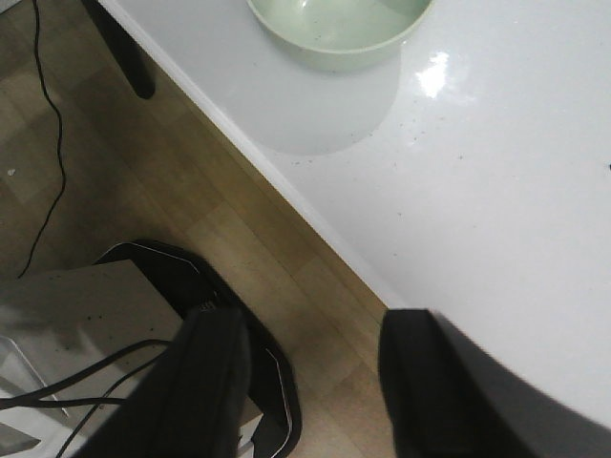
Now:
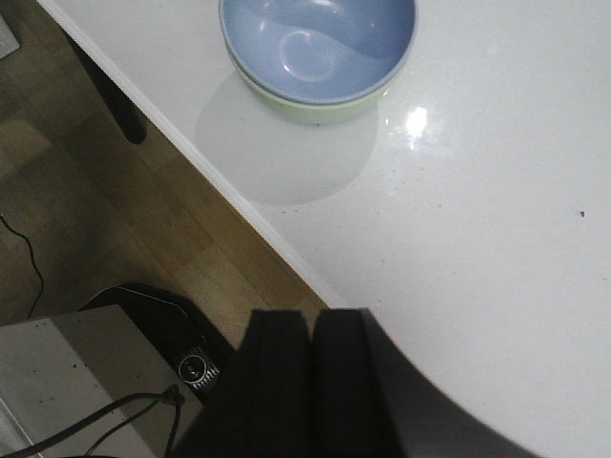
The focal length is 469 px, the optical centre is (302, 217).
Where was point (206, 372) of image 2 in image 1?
hidden
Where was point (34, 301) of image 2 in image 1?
[49, 255]
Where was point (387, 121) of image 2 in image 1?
[408, 67]
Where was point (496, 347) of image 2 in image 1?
[514, 302]
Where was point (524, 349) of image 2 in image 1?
[543, 305]
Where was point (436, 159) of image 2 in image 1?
[459, 109]
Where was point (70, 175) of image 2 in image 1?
[79, 130]
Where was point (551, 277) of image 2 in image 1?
[574, 232]
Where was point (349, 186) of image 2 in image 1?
[367, 136]
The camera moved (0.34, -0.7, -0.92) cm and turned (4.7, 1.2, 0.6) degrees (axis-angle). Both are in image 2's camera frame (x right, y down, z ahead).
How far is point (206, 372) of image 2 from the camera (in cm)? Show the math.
Match in image 1: hidden, so can't triangulate
Estimated depth ≈ 88.8 cm
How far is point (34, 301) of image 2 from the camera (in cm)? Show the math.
Match in image 1: (49, 255)
Lens distortion: small
With the camera's turn undone = (49, 255) rotated by (-4.7, -1.2, -0.6) degrees = (34, 298)
Parallax in y = 298 − 301 = -3 px, too small to triangulate
Estimated depth ≈ 111.0 cm
